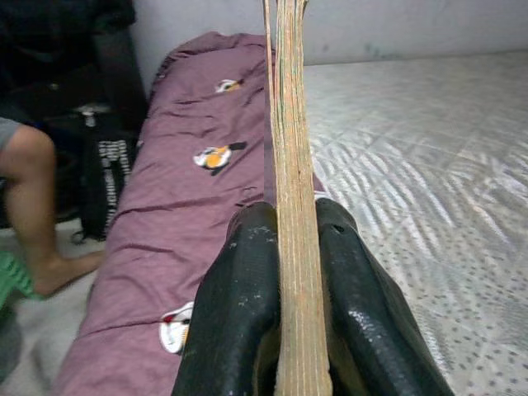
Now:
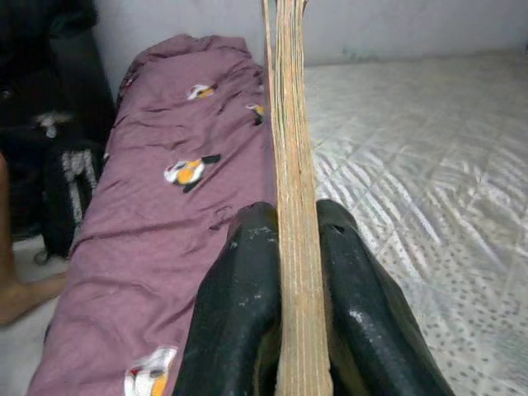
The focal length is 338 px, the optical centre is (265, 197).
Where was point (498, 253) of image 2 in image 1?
[510, 236]
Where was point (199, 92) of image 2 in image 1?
[226, 86]
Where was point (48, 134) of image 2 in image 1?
[87, 124]
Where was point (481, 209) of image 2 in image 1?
[496, 197]
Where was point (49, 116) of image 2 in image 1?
[90, 107]
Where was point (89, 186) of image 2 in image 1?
[122, 172]
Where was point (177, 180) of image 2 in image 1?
[206, 164]
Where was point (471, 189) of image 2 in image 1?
[487, 178]
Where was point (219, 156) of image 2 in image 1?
[245, 143]
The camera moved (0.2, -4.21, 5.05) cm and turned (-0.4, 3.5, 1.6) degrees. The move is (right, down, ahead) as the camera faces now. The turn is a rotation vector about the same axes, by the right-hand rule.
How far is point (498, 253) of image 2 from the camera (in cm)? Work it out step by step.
In image 1: (510, 236)
Lens distortion: small
Without the rotation = (510, 236) rotated by (0.4, -3.5, -1.6) degrees = (481, 226)
Parallax in y = 226 - 253 = -27 px
Pixels from centre = 226 - 197 = 29 px
Depth = (focal length · move down - pixels from centre · move ahead) / parallax = (338 · (-4.21) - 29 · 5.05) / (-27) = (-1422.98 - 146.45) / (-27) = -1569.43 / (-27) = 58.1 cm
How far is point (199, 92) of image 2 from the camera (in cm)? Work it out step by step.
In image 1: (226, 86)
Lens distortion: small
Without the rotation = (226, 86) rotated by (0.4, -3.5, -1.6) degrees = (202, 84)
Parallax in y = 84 - 92 = -8 px, too small to triangulate
Depth by eye ≈ 109.2 cm
